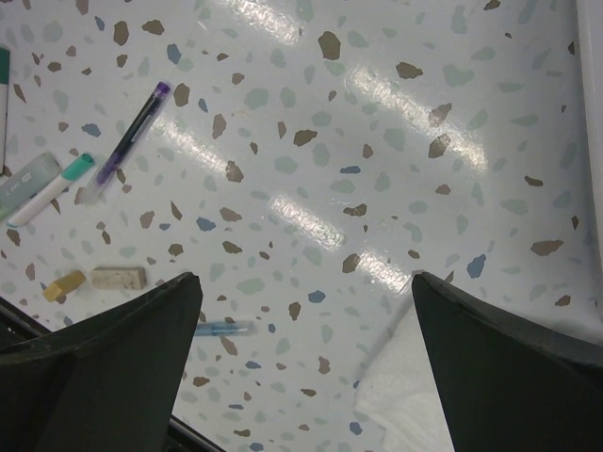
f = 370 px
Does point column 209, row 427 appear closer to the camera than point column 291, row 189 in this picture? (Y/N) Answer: N
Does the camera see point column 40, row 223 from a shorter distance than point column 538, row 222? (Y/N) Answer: N
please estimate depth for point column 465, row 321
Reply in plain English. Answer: I'd say 98 millimeters.
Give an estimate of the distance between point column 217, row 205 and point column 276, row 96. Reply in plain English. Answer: Straight line: 108 millimeters.
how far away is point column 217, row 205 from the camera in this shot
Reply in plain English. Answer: About 333 millimeters.
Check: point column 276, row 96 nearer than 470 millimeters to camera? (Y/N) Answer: Y
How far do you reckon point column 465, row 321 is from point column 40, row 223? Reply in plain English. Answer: Somewhere around 422 millimeters.
